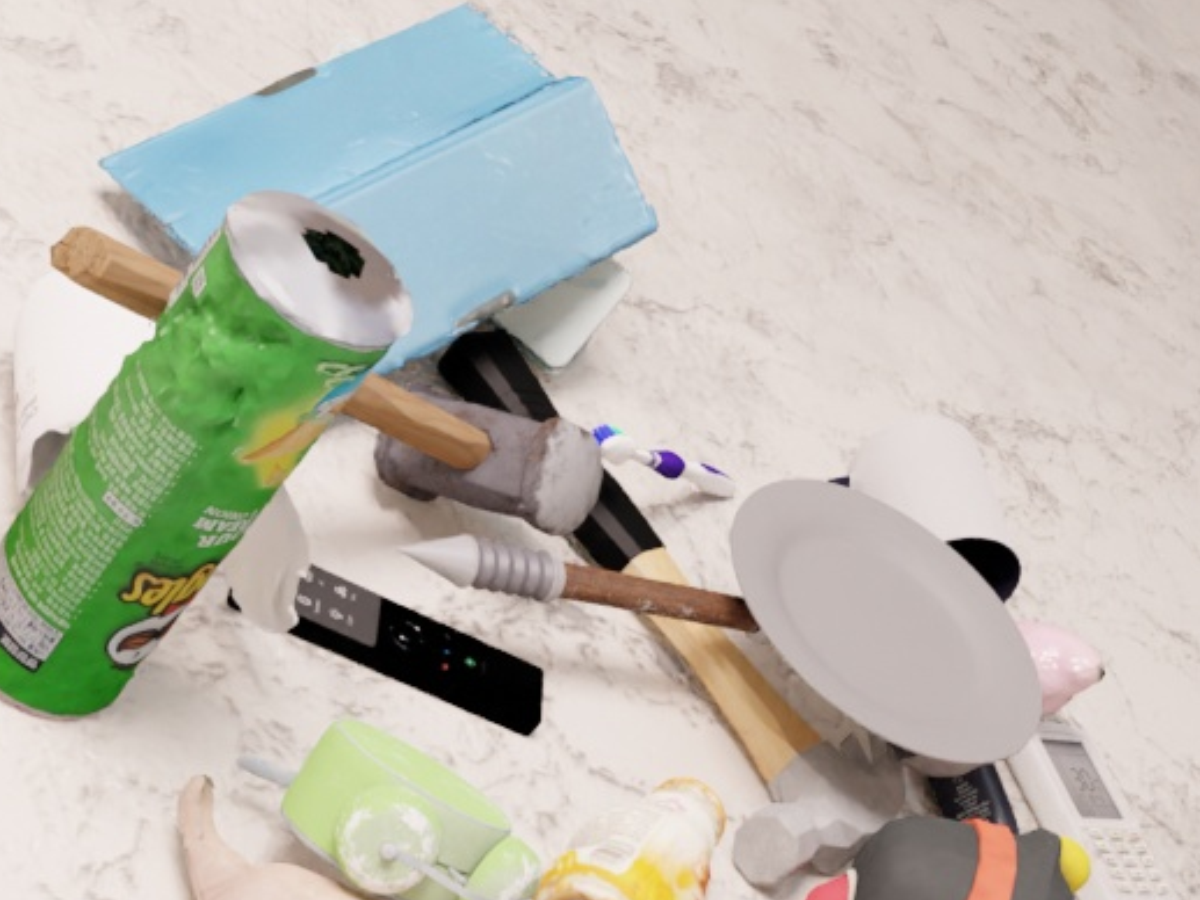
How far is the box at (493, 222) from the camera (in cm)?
114.8
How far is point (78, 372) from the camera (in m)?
0.824
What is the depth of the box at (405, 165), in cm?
103.6
